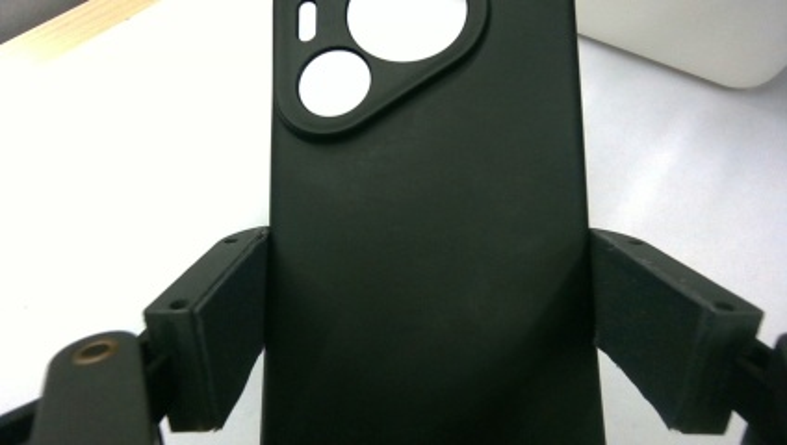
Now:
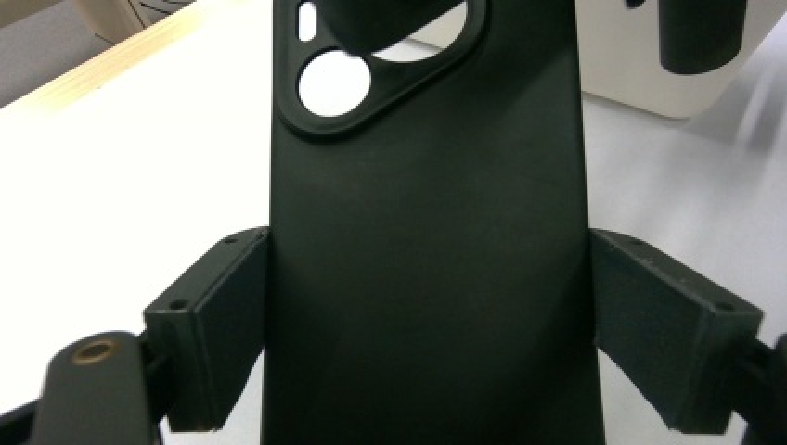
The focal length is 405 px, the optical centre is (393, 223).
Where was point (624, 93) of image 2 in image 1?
[682, 61]
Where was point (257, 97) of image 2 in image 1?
hidden
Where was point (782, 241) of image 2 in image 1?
out of view
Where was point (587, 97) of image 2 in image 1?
[639, 63]
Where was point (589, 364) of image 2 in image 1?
on the gripper
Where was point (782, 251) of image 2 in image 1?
out of view
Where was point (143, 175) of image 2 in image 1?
[175, 118]
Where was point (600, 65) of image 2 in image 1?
[662, 29]
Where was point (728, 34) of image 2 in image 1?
out of view
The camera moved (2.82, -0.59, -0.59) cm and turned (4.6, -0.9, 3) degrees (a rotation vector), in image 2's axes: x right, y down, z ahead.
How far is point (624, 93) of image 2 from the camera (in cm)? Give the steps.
Match in image 1: (682, 61)
Lens distortion: small
Corrected for the turn = (682, 61) rotated by (-4.6, 0.9, -3) degrees = (675, 81)
Shift in x = 675 − 624 = 51 px
Pixels from centre = 675 − 393 = 282 px
Depth = (focal length × move right − pixels from centre × move ahead) / shift = (405 × 2.82 − 282 × (-0.59)) / 51 = (1142.1 − (-166.38)) / 51 = 1308.48 / 51 = 25.7 cm
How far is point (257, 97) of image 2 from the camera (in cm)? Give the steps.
Match in image 1: hidden, so can't triangulate
Estimated depth ≈ 29.7 cm
